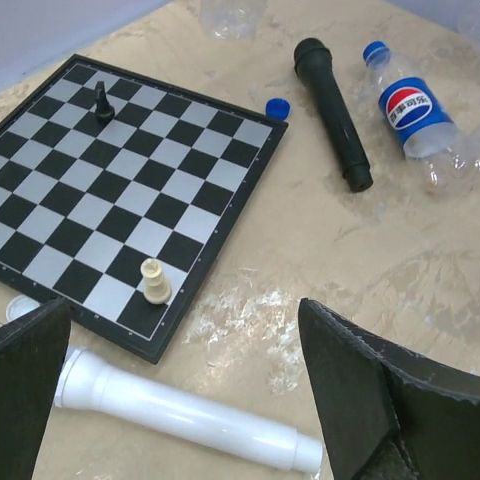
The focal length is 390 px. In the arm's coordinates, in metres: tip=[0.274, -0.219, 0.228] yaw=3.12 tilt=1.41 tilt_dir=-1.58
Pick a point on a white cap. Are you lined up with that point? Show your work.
White cap: at (19, 305)
Spot straight below the gripper: (201, 400)
Gap right in the picture: about -0.169 m
Gap up in the picture: about 0.085 m
Picture right, in the arm's axes = (cos(yaw), sin(yaw)) = (cos(3.12), sin(3.12)) = (-1.000, 0.022)
Picture up, in the arm's axes = (-sin(yaw), cos(yaw)) = (-0.022, -1.000)
Move = gap right * picture right + gap up * picture up = -0.169 * (-1.000, 0.022) + 0.085 * (-0.022, -1.000) = (0.167, -0.089) m
Target = tip + move = (0.274, -0.219) + (0.167, -0.089) = (0.441, -0.308) m
Distance to move = sqrt(0.167^2 + (-0.089)^2) = 0.189 m
Lined up (within 0.02 m)? 0.189 >= 0.02, so no
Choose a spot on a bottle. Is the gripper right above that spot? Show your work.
Bottle: at (436, 147)
Spot straight below the gripper: (201, 400)
Gap right in the picture: about 0.258 m
Gap up in the picture: about 0.255 m
Picture right, in the arm's axes = (cos(yaw), sin(yaw)) = (cos(3.12), sin(3.12)) = (-1.000, 0.022)
Picture up, in the arm's axes = (-sin(yaw), cos(yaw)) = (-0.022, -1.000)
Move = gap right * picture right + gap up * picture up = 0.258 * (-1.000, 0.022) + 0.255 * (-0.022, -1.000) = (-0.264, -0.249) m
Target = tip + move = (0.274, -0.219) + (-0.264, -0.249) = (0.010, -0.468) m
Distance to move = sqrt((-0.264)^2 + (-0.249)^2) = 0.363 m
Lined up (within 0.02 m)? 0.363 >= 0.02, so no
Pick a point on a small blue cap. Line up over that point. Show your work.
Small blue cap: at (276, 109)
Spot straight below the gripper: (201, 400)
Gap right in the picture: about 0.095 m
Gap up in the picture: about 0.346 m
Picture right, in the arm's axes = (cos(yaw), sin(yaw)) = (cos(3.12), sin(3.12)) = (-1.000, 0.022)
Picture up, in the arm's axes = (-sin(yaw), cos(yaw)) = (-0.022, -1.000)
Move = gap right * picture right + gap up * picture up = 0.095 * (-1.000, 0.022) + 0.346 * (-0.022, -1.000) = (-0.103, -0.344) m
Target = tip + move = (0.274, -0.219) + (-0.103, -0.344) = (0.171, -0.563) m
Distance to move = sqrt((-0.103)^2 + (-0.344)^2) = 0.359 m
Lined up before the move (within 0.02 m)? 0.359 >= 0.02, so no
